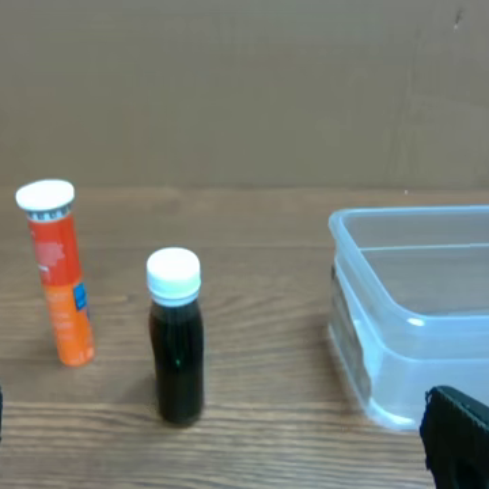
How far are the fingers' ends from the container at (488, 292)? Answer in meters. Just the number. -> 0.368
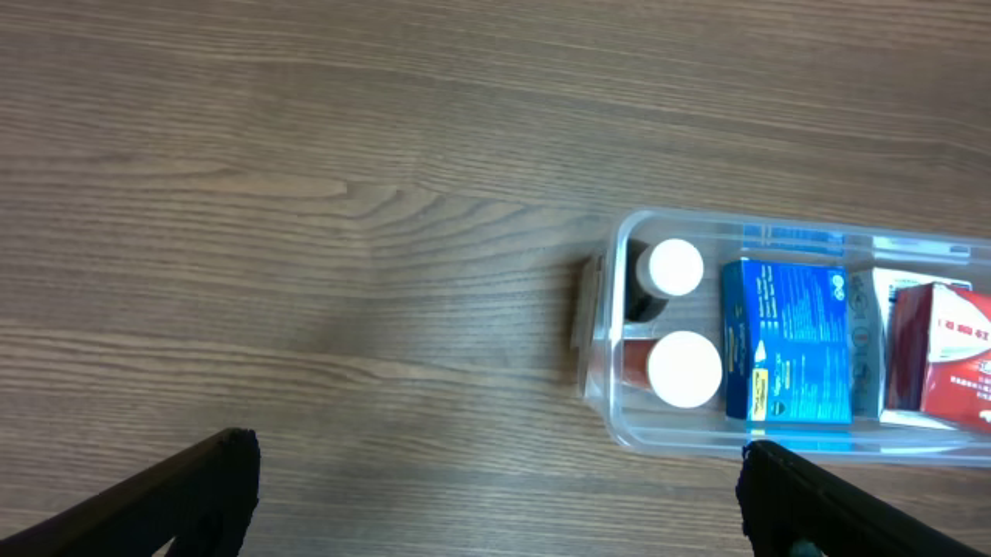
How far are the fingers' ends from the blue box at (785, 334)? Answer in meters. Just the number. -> 0.322
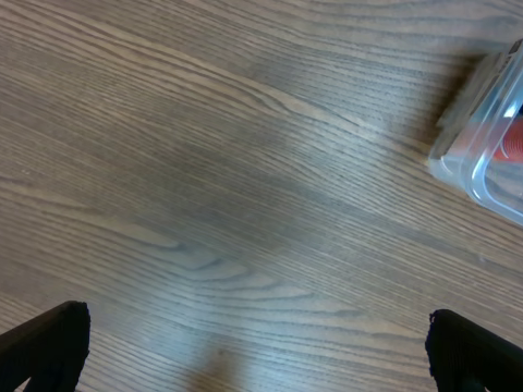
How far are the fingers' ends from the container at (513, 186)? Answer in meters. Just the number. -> 0.314
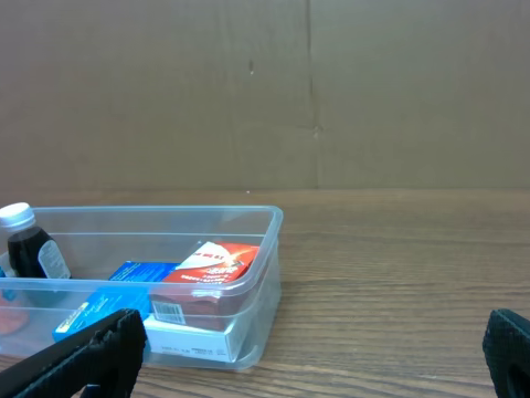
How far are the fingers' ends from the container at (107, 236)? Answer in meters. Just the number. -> 0.404
